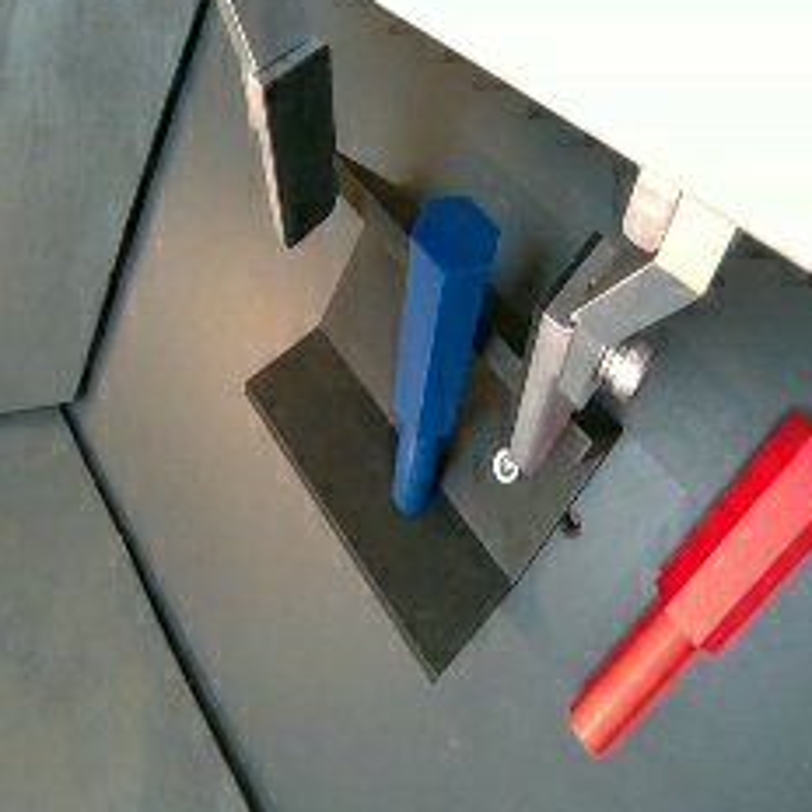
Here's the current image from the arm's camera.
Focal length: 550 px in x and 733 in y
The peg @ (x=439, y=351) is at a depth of 14.6 centimeters.
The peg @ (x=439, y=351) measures 1.9 centimeters across.
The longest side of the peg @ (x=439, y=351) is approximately 9.8 centimeters.
